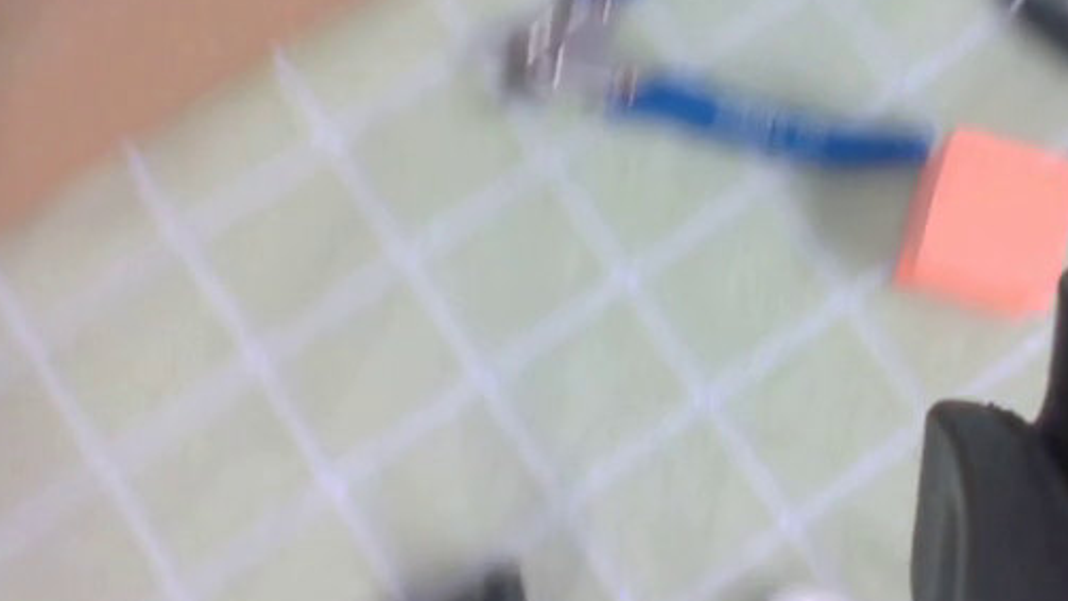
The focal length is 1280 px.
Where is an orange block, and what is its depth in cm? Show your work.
Location: (990, 219)
Endpoints: (968, 301), (1014, 142)
Apparent size = sqrt((1014 - 968)^2 + (301 - 142)^2) = 166 px
True size: about 4.3 cm
Distance from the camera = focal length * true size / apparent size = 1280 * 4.3 / 166 = 33.2 cm
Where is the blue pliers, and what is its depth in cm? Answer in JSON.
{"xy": [557, 54], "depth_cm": 38.2}
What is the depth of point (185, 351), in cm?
36.8
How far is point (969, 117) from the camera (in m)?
0.375
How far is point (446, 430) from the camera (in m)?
0.362
